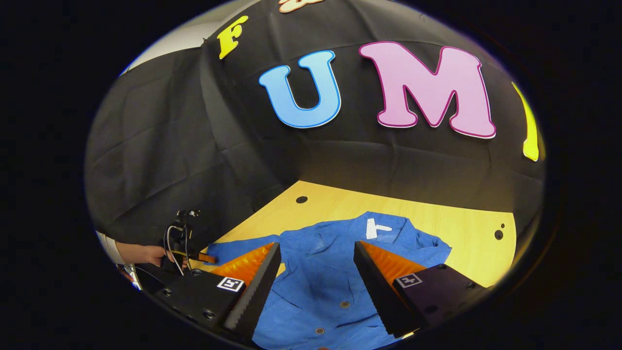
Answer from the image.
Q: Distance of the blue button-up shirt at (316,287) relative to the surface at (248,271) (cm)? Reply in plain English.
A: The segment joining the surface at (248,271) and the blue button-up shirt at (316,287) has a length of 31.4 cm.
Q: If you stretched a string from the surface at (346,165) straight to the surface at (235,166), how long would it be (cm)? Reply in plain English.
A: The real-world distance between the surface at (346,165) and the surface at (235,166) is approximately 60.8 cm.
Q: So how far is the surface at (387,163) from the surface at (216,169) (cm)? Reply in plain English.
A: Straight-line distance, the surface at (387,163) to the surface at (216,169): 82.0 cm.
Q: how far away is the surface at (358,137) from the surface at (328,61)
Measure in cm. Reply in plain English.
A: The segment joining the surface at (328,61) and the surface at (358,137) has a length of 30.2 cm.
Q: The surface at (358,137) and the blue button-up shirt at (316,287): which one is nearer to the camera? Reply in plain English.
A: Of the surface at (358,137) and the blue button-up shirt at (316,287), the shallower in depth is the blue button-up shirt at (316,287).
